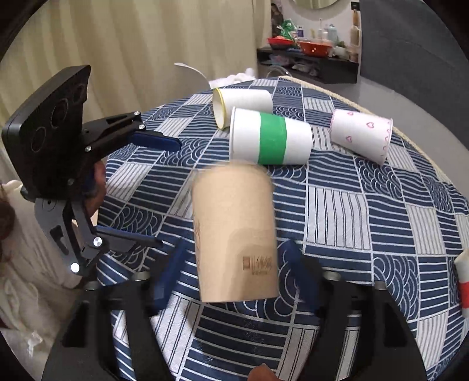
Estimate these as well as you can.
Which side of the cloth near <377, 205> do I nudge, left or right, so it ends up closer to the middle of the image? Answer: right
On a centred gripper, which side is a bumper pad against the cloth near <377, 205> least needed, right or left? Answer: left
